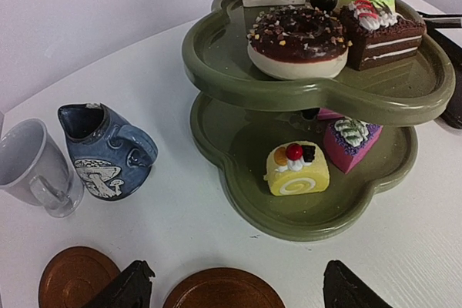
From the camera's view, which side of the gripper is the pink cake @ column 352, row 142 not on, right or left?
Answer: left
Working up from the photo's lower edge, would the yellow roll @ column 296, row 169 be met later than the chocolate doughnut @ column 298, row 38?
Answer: no
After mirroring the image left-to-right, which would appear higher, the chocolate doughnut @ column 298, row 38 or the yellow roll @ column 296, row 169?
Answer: the chocolate doughnut
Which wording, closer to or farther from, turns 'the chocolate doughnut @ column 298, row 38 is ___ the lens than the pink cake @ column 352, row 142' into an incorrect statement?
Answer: farther from
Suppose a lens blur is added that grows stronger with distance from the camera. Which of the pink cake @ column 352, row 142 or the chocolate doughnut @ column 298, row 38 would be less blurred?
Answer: the chocolate doughnut
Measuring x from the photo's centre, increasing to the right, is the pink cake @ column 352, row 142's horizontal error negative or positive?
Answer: positive
